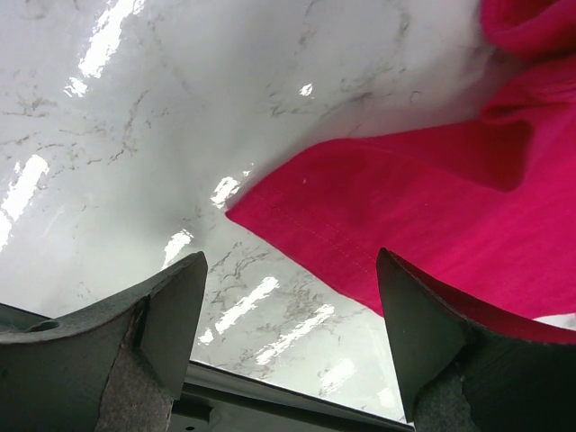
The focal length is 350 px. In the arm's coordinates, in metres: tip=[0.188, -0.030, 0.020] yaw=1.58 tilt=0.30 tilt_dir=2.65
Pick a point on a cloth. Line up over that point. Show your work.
Cloth: at (471, 200)
Going straight down, the gripper lands at: (285, 243)
Error right in the picture ≈ 0.084 m
Error up in the picture ≈ 0.017 m
Picture right, in the arm's axes = (cos(yaw), sin(yaw)) = (cos(1.58), sin(1.58)) = (-0.009, 1.000)
Picture up, in the arm's axes = (-sin(yaw), cos(yaw)) = (-1.000, -0.009)
Move = error right · picture right + error up · picture up = 0.084 · (-0.009, 1.000) + 0.017 · (-1.000, -0.009) = (-0.018, 0.084) m
Target = tip + move = (0.188, -0.030) + (-0.018, 0.084) = (0.170, 0.054) m
Distance to move = √((-0.018)² + 0.084²) = 0.086 m
Already lined up (within 0.02 m)? 0.086 ≥ 0.02, so no
